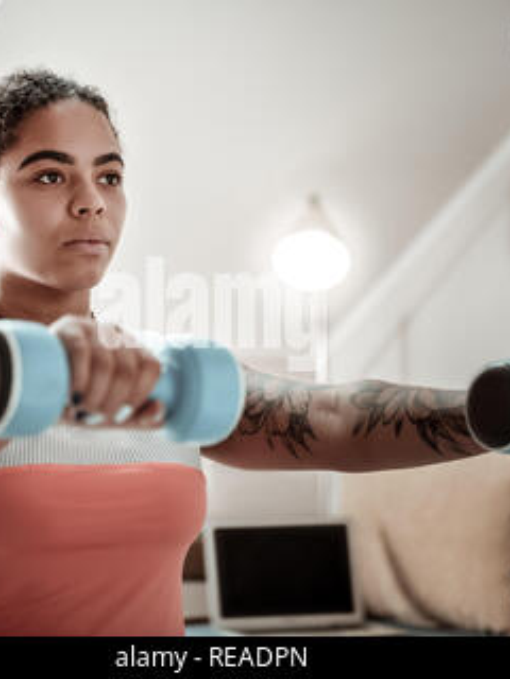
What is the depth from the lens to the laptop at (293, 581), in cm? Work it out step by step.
Opposite edges: (205, 574), (356, 574)
Real span parallel to the image plane ≈ 24.5 cm
Span in the image = 356 − 205 = 151 px
Focal length ≈ 920 px
Distance = focal length × real span / span in the image = 920 × 24.5 / 151 = 149.3 cm
